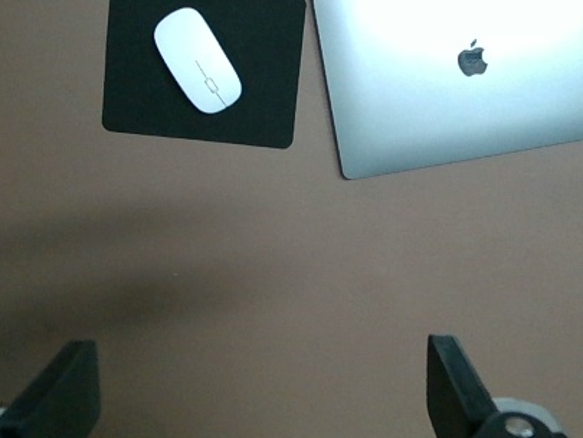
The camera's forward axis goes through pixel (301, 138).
Question: quick one: x, y, z of the white mouse from the camera in m? axes x right, y down, z forward.
Answer: (-0.107, -0.081, 0.571)

